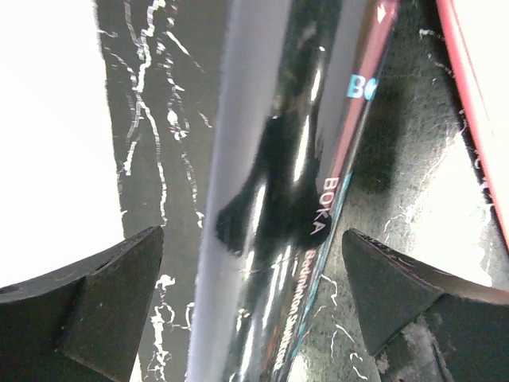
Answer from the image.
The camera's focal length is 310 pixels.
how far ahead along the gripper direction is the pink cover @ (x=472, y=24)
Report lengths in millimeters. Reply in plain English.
In the gripper's forward direction, the gap from the tips to the pink cover @ (x=472, y=24) measures 51 millimeters.

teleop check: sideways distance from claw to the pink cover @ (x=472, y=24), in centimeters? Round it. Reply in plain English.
The left-right offset of the pink cover @ (x=472, y=24) with respect to the end effector is 9 centimeters to the right.

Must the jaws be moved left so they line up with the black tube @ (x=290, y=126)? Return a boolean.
False

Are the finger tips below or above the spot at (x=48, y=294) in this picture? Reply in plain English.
The finger tips appear above the spot at (x=48, y=294) in the picture.

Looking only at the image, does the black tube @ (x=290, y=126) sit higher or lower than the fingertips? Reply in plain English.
The black tube @ (x=290, y=126) is higher in the image.

